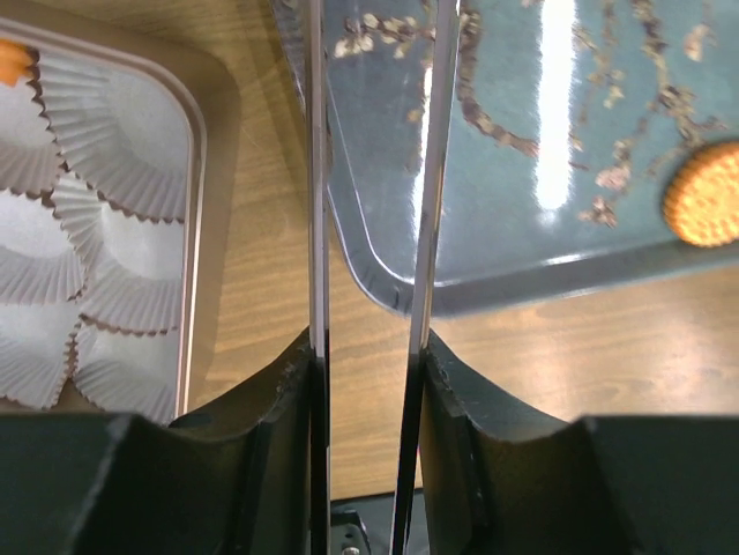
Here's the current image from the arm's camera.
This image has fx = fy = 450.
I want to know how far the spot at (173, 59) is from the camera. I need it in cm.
15.5 centimetres
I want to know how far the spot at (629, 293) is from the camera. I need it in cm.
25.2 centimetres
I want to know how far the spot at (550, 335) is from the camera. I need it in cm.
26.6 centimetres
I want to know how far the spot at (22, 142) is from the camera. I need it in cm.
17.8 centimetres
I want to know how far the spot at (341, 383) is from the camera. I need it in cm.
28.0 centimetres
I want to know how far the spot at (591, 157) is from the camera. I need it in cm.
20.6 centimetres
